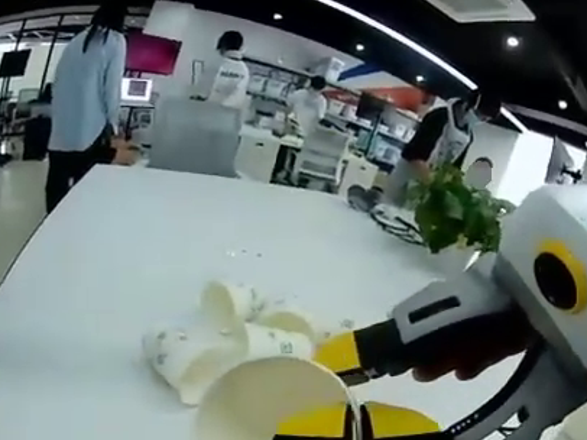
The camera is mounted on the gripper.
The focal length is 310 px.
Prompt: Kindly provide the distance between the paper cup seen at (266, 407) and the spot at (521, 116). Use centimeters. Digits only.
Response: 666.4

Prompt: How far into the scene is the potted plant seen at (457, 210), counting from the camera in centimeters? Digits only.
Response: 73.6

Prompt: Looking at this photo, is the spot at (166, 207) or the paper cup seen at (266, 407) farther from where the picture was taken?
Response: spot at (166, 207)

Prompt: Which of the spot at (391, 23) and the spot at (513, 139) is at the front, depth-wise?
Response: spot at (391, 23)

